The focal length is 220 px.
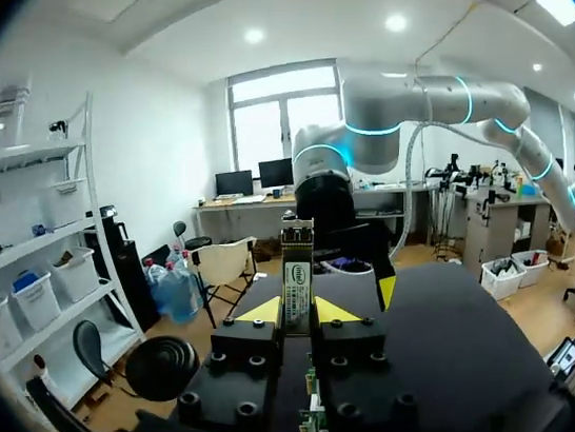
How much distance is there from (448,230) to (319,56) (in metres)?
2.72

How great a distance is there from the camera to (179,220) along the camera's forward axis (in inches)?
98.55

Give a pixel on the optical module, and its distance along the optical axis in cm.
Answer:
(296,274), 11.8 cm

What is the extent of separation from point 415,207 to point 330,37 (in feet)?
7.84

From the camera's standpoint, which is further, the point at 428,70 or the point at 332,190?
the point at 428,70

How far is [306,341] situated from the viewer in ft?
1.33

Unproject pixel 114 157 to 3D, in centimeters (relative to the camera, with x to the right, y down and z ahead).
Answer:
(-163.1, -54.2, 155.5)

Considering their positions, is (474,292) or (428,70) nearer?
(474,292)

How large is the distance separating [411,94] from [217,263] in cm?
138.5

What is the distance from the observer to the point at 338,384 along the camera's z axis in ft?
0.21

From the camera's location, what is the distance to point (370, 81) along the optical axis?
279mm

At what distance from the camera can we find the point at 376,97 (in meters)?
0.28

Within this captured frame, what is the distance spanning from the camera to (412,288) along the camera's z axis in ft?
1.70

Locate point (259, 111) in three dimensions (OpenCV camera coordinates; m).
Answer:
(-0.429, -1.566, 3.042)

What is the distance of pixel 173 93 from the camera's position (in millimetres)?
2241

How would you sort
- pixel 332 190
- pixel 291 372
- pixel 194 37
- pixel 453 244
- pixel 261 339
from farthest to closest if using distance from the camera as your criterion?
1. pixel 453 244
2. pixel 194 37
3. pixel 291 372
4. pixel 332 190
5. pixel 261 339

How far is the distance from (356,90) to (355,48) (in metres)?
2.77

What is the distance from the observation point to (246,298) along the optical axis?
1.937 feet
